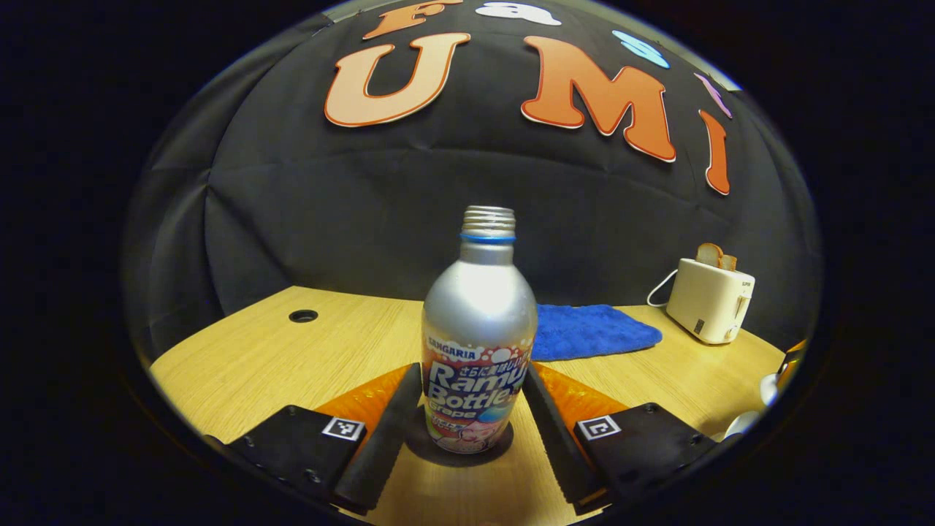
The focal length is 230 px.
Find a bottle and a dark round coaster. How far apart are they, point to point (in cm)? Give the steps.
Bottle: at (478, 311), depth ≈ 9.6 cm
Dark round coaster: at (420, 443), depth ≈ 12.9 cm
Offset in the image plane ≈ 13.6 cm
Depth offset = 12.9 − 9.6 = 3.3 cm
Distance = √(offset in the image plane² + depth offset²) = √(13.6² + 3.3²) = 14.0 cm
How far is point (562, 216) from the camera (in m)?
0.393
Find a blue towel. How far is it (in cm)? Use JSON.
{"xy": [582, 331], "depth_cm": 32.8}
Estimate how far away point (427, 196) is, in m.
0.384
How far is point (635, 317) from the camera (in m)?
0.413
